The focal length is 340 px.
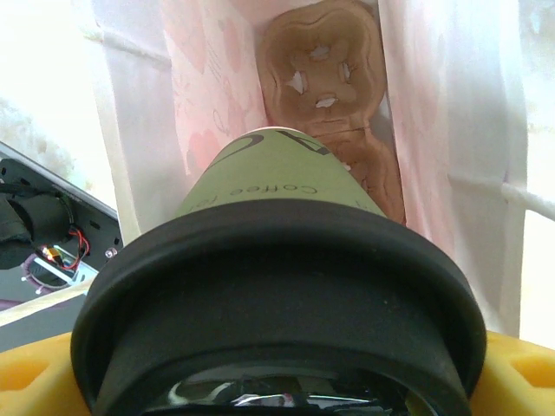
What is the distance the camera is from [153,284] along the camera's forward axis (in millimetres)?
61

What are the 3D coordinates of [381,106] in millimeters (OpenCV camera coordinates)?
(90, -92, 296)

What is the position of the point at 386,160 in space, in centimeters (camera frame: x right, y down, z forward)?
(9.5, -4.4, 29.7)

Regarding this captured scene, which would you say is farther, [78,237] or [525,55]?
[78,237]

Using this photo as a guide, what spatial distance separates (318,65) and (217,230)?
283 mm

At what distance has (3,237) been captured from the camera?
0.314 m

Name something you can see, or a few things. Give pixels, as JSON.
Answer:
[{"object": "white cord handle", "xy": [503, 191]}]

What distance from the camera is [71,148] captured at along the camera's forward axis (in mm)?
416

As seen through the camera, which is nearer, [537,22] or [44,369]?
[44,369]

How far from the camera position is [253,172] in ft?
0.280

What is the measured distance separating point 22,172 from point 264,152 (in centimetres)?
46.2

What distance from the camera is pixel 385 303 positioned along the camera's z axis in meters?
0.056

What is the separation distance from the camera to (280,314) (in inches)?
1.98

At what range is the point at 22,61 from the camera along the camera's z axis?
410 mm

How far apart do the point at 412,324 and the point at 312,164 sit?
2.03 inches

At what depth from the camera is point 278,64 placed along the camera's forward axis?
0.300m

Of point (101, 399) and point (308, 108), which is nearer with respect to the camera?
point (101, 399)

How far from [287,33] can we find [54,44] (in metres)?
0.296
